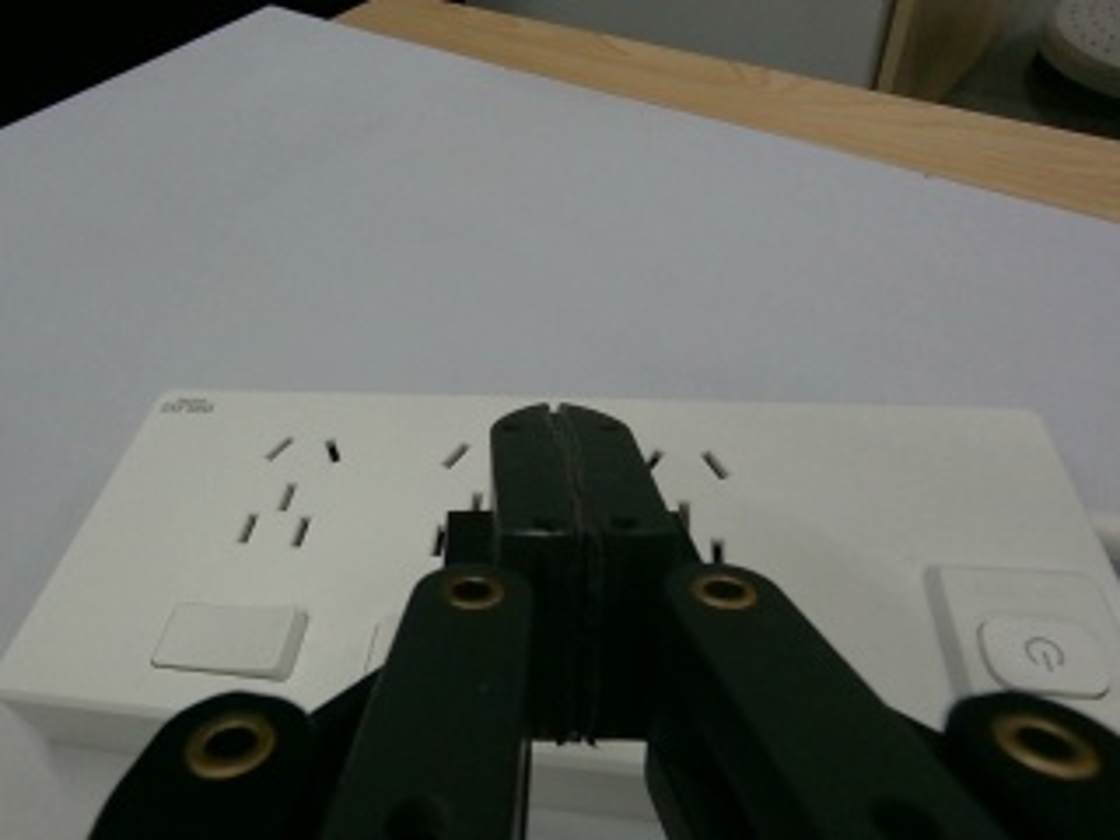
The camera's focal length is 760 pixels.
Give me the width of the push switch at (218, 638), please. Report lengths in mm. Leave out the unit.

13

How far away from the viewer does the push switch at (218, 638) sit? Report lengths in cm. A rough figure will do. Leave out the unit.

15

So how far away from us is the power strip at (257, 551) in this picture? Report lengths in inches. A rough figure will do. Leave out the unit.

6

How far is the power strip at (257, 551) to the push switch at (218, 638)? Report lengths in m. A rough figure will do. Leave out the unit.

0.02

